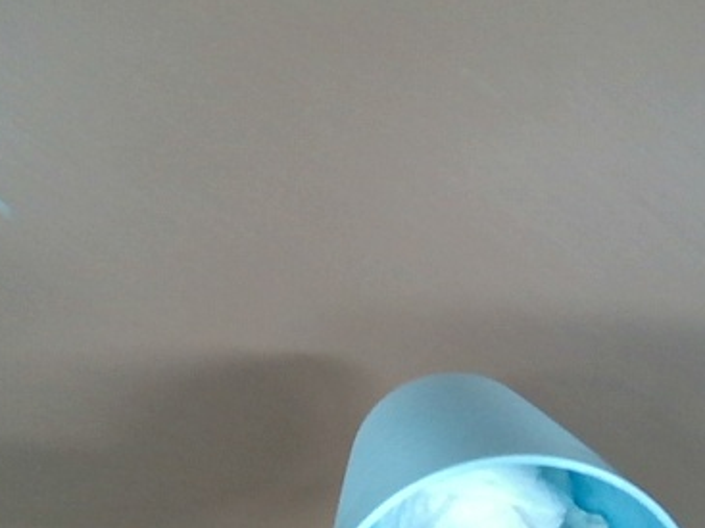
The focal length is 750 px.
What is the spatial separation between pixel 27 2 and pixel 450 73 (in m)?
0.146

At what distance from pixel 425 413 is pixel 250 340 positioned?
107mm

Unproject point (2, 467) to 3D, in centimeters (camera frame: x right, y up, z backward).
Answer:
(-12.7, -7.4, -26.6)

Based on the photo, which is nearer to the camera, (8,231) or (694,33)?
(8,231)

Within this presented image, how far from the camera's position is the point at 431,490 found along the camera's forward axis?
0.182 metres

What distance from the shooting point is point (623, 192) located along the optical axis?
28.5cm

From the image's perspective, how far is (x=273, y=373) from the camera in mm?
275

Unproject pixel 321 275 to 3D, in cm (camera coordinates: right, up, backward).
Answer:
(-1.1, -0.5, -27.5)

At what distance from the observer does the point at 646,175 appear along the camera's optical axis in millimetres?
286

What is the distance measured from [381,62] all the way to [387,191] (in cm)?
4.5

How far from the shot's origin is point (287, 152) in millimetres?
272

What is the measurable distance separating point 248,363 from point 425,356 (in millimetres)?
66

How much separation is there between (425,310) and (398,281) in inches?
0.59

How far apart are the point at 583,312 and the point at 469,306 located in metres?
0.045

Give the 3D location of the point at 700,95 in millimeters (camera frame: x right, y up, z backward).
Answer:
(133, 64, -287)

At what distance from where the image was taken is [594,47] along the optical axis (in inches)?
11.09

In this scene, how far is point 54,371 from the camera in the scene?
0.267 metres

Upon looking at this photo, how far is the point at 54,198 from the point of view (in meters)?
0.265

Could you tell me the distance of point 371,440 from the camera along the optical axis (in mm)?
184

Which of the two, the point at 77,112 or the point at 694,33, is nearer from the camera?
the point at 77,112
